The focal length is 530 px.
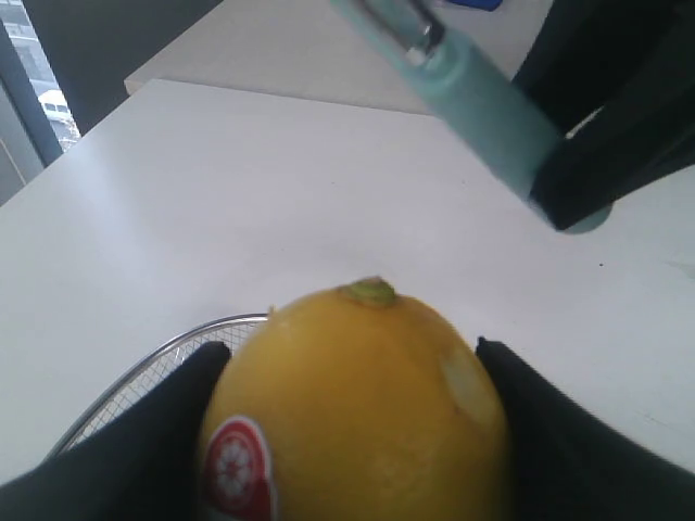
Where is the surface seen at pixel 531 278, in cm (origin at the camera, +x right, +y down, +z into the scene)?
(16.0, 3.6, 46.1)

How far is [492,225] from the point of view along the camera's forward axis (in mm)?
511

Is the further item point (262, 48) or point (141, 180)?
point (262, 48)

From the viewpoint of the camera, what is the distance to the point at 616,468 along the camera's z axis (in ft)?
0.230

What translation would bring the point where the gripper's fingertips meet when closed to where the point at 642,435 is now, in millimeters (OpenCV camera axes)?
(195, 100, 238)

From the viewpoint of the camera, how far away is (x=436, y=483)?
80 mm

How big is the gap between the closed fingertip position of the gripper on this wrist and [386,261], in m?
0.359

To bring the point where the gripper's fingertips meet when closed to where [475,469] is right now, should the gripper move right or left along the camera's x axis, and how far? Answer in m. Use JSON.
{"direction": "right", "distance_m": 0.018}

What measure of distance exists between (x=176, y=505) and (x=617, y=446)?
2.62 inches

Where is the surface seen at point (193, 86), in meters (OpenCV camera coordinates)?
(-0.207, -0.205, 0.733)

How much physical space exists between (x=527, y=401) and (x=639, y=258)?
17.65 inches

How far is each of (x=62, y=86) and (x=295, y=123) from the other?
524 millimetres

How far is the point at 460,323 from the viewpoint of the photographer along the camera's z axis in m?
0.427

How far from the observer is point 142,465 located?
0.071 m

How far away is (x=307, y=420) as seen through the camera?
8.2 centimetres

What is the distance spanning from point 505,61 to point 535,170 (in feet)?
2.203

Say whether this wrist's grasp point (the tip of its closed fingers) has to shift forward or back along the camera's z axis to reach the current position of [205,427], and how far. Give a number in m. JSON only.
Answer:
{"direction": "back", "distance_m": 0.027}

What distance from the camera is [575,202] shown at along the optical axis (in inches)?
5.56

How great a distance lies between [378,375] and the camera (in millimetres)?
85

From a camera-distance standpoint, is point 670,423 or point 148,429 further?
point 670,423

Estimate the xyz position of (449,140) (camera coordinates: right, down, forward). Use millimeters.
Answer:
(119, -111, 616)

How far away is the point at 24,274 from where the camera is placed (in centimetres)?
47.8

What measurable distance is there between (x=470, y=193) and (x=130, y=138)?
40.0 cm

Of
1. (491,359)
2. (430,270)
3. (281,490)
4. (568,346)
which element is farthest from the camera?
(430,270)

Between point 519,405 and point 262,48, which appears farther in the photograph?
point 262,48

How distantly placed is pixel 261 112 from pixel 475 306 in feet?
1.243

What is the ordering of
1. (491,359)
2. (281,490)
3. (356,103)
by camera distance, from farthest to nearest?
(356,103) → (491,359) → (281,490)
